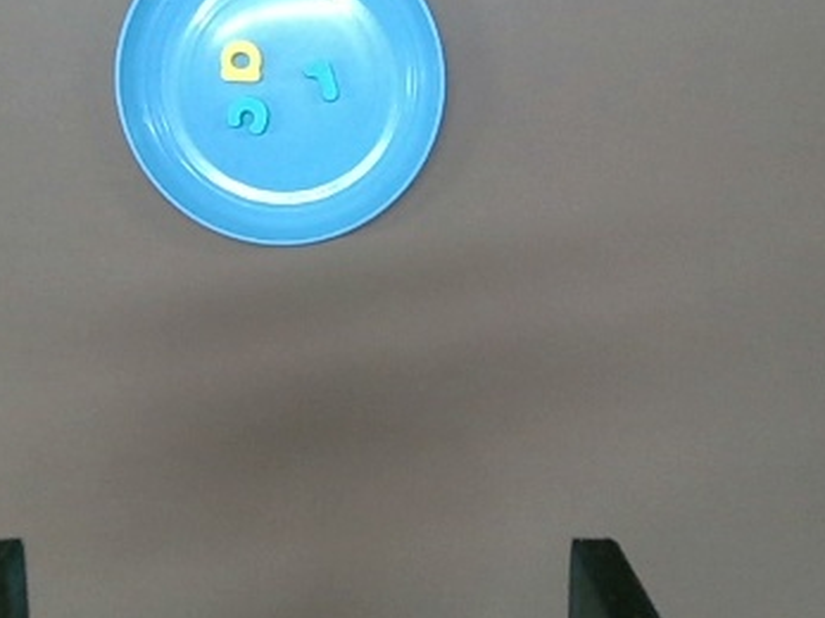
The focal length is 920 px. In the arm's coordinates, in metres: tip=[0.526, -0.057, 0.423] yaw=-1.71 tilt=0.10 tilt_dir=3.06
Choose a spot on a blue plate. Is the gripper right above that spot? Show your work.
Blue plate: at (281, 74)
Where the gripper would land: (338, 183)
Error right in the picture ≈ -0.033 m
Error up in the picture ≈ 0.068 m
Picture right, in the arm's axes = (cos(yaw), sin(yaw)) = (cos(-1.71), sin(-1.71)) = (-0.139, -0.990)
Picture up, in the arm's axes = (-sin(yaw), cos(yaw)) = (0.990, -0.139)
Move = error right × picture right + error up × picture up = -0.033 × (-0.139, -0.990) + 0.068 × (0.990, -0.139) = (0.072, 0.023) m
New position = tip + move = (0.526, -0.057) + (0.072, 0.023) = (0.598, -0.034) m
Length of the move = √(0.072² + 0.023²) = 0.076 m
Lined up (within 0.02 m)? 0.076 ≥ 0.02, so no
